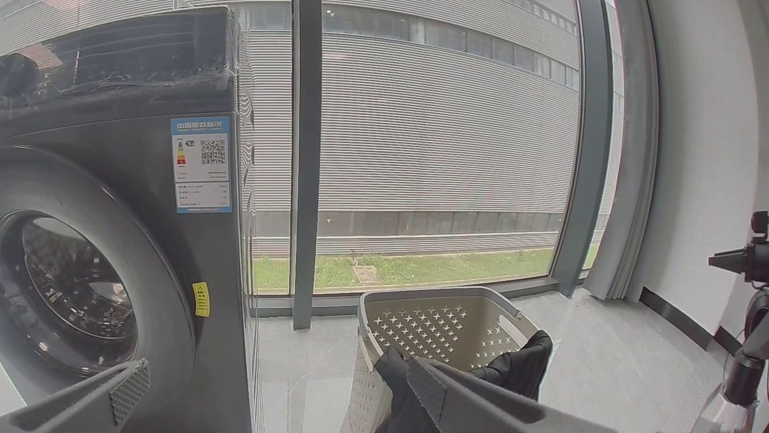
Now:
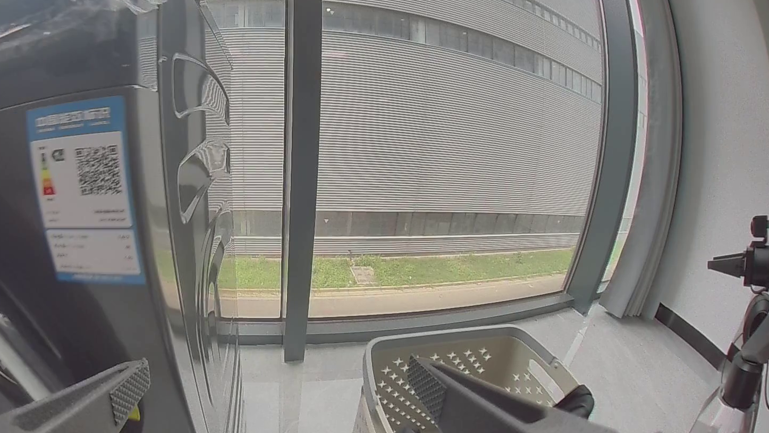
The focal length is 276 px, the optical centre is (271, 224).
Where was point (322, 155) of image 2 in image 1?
[326, 157]
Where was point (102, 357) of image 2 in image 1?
[193, 267]
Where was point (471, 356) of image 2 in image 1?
[448, 313]
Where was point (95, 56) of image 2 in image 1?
[214, 95]
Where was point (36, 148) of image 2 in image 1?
[176, 139]
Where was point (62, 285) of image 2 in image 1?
[180, 216]
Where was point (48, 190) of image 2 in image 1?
[181, 161]
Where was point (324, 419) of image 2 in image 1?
[329, 374]
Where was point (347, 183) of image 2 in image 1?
[350, 183]
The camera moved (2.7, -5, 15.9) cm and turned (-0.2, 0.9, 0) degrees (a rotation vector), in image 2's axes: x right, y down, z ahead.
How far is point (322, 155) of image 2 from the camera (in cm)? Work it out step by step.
Same point in image 1: (326, 157)
Lens distortion: small
Corrected for the turn = (326, 157) rotated by (0.2, -0.9, 0) degrees = (322, 156)
Parallax in y = 156 - 155 = 1 px, too small to triangulate
Estimated depth: about 78.1 cm
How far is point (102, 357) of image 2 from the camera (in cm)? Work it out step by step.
Same point in image 1: (193, 267)
Lens distortion: too large to triangulate
Estimated depth: about 18.3 cm
